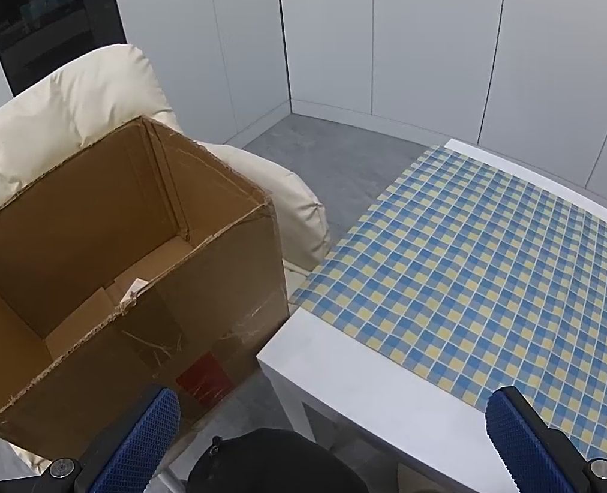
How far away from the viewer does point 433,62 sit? Roughly 118.5 cm from the viewpoint.
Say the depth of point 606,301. Around 37.0 cm.
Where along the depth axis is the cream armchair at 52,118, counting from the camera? Close to 51.3 cm.
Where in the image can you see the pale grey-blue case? I'd need a view that shows the pale grey-blue case, and this one doesn't.
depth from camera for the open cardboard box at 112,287 Its depth is about 50.7 cm.
